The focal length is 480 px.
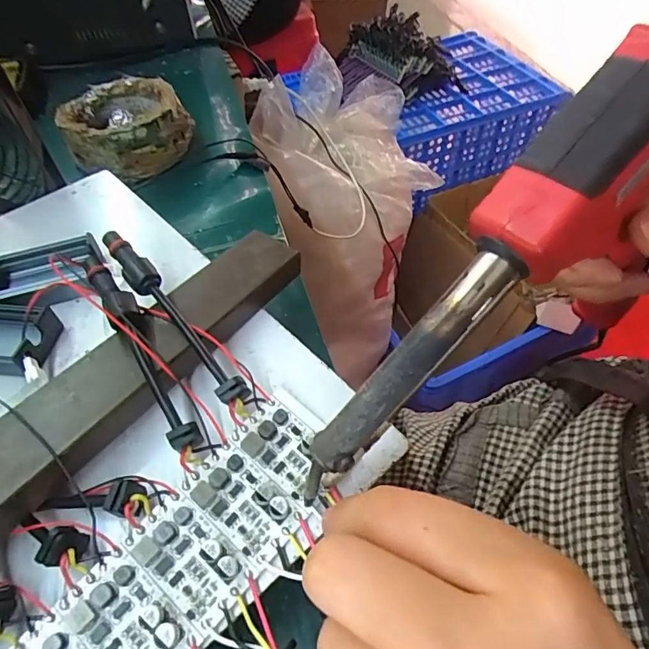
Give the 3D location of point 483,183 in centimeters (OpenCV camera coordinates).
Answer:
(37.1, -32.9, 111.2)

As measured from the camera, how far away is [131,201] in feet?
0.918

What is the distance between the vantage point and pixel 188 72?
44.8 centimetres

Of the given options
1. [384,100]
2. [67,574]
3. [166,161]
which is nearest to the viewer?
[67,574]

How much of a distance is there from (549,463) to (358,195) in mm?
454

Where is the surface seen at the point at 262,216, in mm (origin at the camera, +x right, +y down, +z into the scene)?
(-42, -74, 324)

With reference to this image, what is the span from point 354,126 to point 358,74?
0.399 m

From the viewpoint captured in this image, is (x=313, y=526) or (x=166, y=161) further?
(x=166, y=161)

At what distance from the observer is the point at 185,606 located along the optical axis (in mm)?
149

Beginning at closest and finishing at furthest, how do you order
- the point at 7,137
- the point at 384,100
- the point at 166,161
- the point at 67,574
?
1. the point at 67,574
2. the point at 7,137
3. the point at 166,161
4. the point at 384,100

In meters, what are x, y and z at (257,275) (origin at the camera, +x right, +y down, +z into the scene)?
(-0.031, -0.023, 0.220)

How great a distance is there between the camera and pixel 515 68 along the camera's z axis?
1154 mm

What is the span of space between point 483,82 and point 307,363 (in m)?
1.138

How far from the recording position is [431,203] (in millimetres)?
1064

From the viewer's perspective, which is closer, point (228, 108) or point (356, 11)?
point (228, 108)

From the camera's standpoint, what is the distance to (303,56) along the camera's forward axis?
1.271m

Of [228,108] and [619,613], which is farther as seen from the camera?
[228,108]

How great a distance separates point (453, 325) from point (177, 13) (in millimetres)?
451

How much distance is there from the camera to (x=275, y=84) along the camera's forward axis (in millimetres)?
593

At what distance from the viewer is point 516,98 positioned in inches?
42.99

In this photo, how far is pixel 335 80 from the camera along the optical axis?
28.98 inches

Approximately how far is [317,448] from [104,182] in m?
0.231

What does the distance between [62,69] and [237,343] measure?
0.388 m
